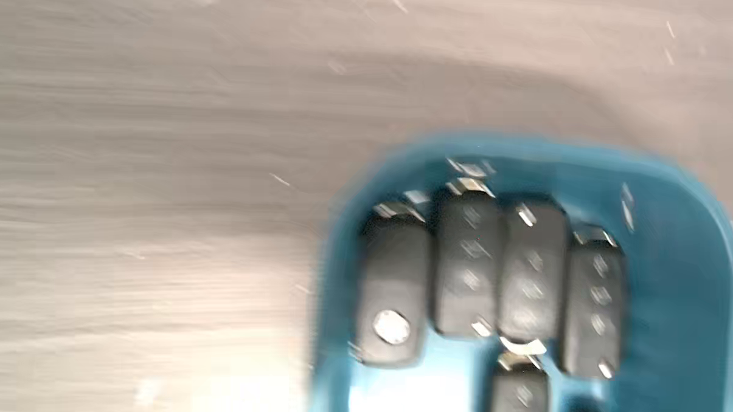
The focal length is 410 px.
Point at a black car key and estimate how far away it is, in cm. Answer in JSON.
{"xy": [395, 267], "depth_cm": 17.5}
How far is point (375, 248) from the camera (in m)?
0.173
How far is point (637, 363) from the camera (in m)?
0.193
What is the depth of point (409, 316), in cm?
17.6
